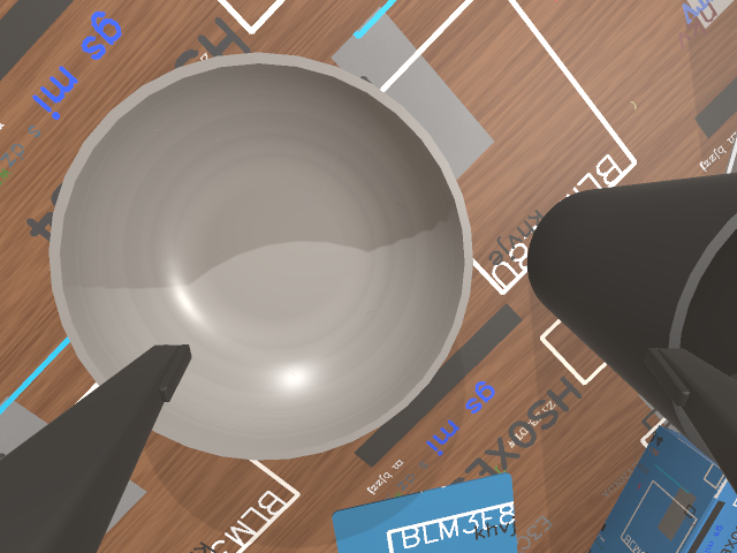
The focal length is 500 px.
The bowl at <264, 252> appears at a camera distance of 7.6 inches.
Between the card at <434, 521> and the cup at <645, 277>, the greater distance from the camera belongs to the card.
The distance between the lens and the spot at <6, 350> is 7.5 inches.
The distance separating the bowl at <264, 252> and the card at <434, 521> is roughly 5.9 inches.
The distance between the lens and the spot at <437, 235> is 7.1 inches.
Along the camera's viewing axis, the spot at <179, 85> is 5.8 inches out.
